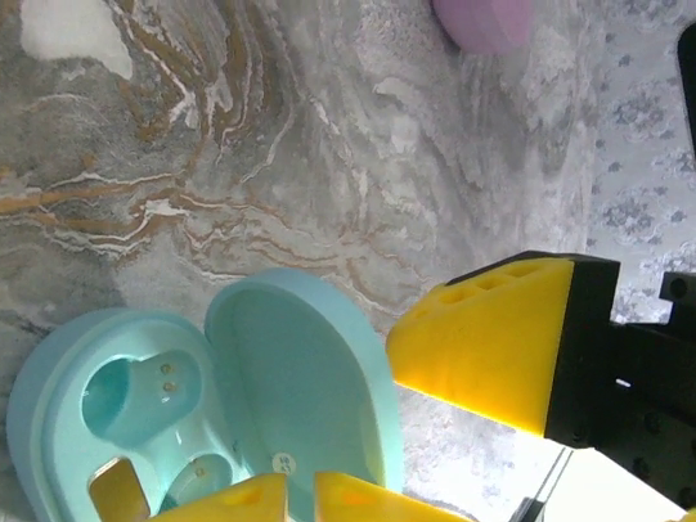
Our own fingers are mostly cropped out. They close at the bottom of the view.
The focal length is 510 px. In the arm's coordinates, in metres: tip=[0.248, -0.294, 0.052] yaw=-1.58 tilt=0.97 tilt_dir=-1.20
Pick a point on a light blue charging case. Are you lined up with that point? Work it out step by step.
Light blue charging case: pixel (117, 413)
Spot straight below the gripper: (297, 499)
Gap right in the image: about -0.020 m
Gap up in the image: about 0.017 m
Image right, in the arm's axes = (cos(yaw), sin(yaw)) = (cos(-1.58), sin(-1.58)) = (-0.009, -1.000)
Image up, in the arm's axes = (-sin(yaw), cos(yaw)) = (1.000, -0.009)
Move = gap right * image right + gap up * image up = -0.020 * (-0.009, -1.000) + 0.017 * (1.000, -0.009) = (0.017, 0.020) m
New position = tip + move = (0.248, -0.294) + (0.017, 0.020) = (0.265, -0.274) m
Distance to move = sqrt(0.017^2 + 0.020^2) = 0.026 m
Lined up (within 0.02 m)? 0.026 >= 0.02, so no
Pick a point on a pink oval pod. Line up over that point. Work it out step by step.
Pink oval pod: pixel (484, 19)
Spot straight below the gripper: (297, 499)
Gap right in the image: about 0.141 m
Gap up in the image: about 0.131 m
Image right, in the arm's axes = (cos(yaw), sin(yaw)) = (cos(-1.58), sin(-1.58)) = (-0.009, -1.000)
Image up, in the arm's axes = (-sin(yaw), cos(yaw)) = (1.000, -0.009)
Move = gap right * image right + gap up * image up = 0.141 * (-0.009, -1.000) + 0.131 * (1.000, -0.009) = (0.130, -0.142) m
New position = tip + move = (0.248, -0.294) + (0.130, -0.142) = (0.378, -0.436) m
Distance to move = sqrt(0.130^2 + (-0.142)^2) = 0.193 m
Lined up to begin with (within 0.02 m)? 0.193 >= 0.02, so no
